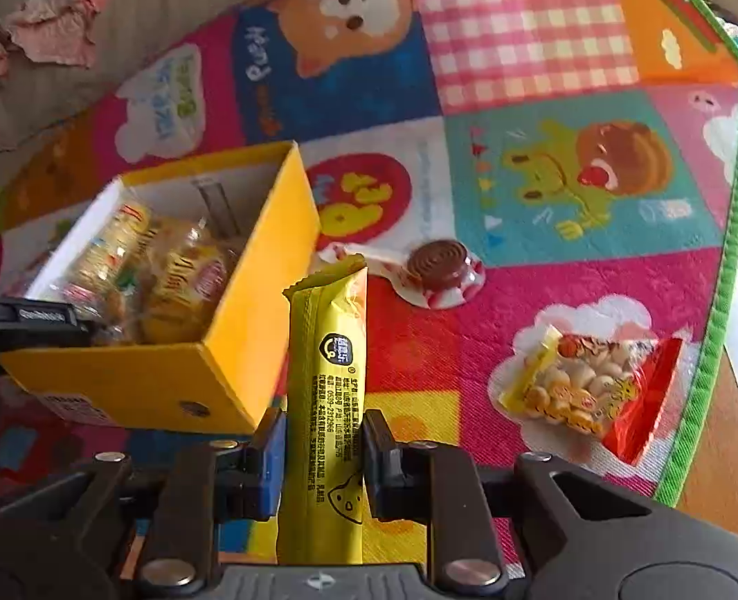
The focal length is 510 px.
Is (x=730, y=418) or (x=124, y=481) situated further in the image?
(x=730, y=418)

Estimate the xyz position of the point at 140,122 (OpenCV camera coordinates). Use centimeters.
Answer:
(-25.7, -20.3, 52.4)

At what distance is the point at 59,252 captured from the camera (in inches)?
12.45

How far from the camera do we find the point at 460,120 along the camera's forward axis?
453 mm

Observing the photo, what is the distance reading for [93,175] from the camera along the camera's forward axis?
1.797 feet

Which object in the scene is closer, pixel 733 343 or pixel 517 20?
pixel 733 343

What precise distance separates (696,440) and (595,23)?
385 millimetres

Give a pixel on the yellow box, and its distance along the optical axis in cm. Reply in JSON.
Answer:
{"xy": [203, 377], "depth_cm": 23.6}

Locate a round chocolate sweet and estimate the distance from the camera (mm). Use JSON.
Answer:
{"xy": [442, 263], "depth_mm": 327}

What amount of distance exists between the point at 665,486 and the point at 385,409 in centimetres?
15.4

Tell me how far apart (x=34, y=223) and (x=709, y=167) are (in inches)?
29.54

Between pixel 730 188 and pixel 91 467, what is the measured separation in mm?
428

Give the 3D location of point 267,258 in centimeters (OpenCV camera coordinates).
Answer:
(-5.9, -2.4, 29.7)

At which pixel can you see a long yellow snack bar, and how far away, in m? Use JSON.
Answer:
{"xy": [325, 385], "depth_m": 0.124}

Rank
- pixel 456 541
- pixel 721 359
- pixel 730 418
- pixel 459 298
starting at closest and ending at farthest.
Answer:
pixel 456 541, pixel 730 418, pixel 721 359, pixel 459 298

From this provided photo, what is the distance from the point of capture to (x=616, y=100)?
41.2cm

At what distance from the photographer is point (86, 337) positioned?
275mm

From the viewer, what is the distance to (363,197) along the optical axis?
0.425 metres

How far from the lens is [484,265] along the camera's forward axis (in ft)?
1.115

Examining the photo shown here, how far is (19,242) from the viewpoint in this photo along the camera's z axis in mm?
578
